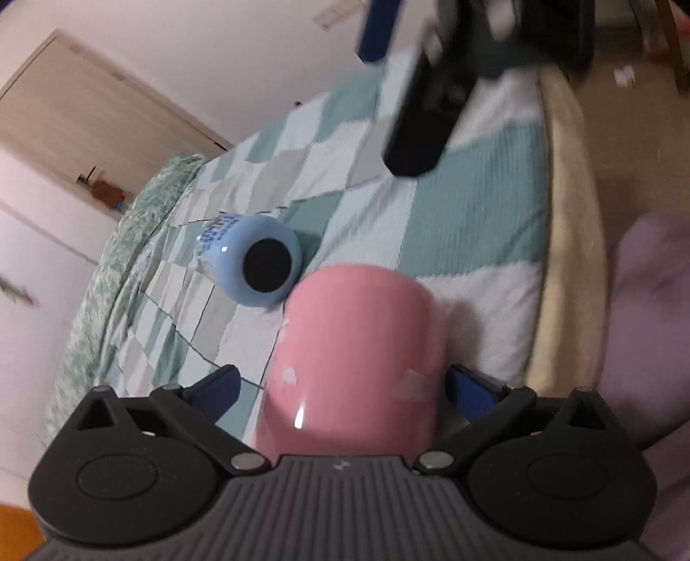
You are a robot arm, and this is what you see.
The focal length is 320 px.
Prompt: 6 centimetres: is the glossy pink cup near (358, 345) farther than that from the camera? Write None for anything that's not in the picture.
Response: Yes.

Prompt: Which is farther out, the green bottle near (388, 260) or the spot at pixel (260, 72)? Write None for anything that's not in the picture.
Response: None

Prompt: What depth does the camera see the spot at pixel (160, 230) at in centimetres? No need to be exact. Write numbers in words.
Response: Eighty-one centimetres.

